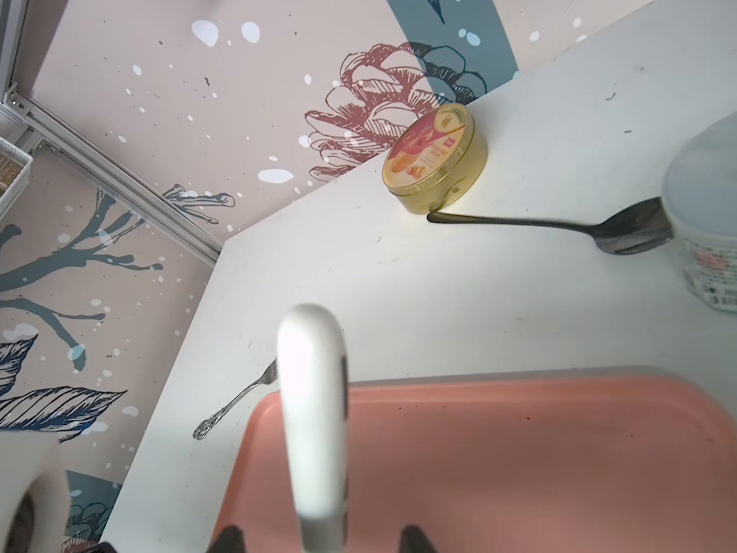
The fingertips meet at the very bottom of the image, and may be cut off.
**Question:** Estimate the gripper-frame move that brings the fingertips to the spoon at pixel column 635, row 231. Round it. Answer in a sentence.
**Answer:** The spoon at pixel column 635, row 231 is 0.20 meters to the right, 0.03 meters up and 0.18 meters forward.

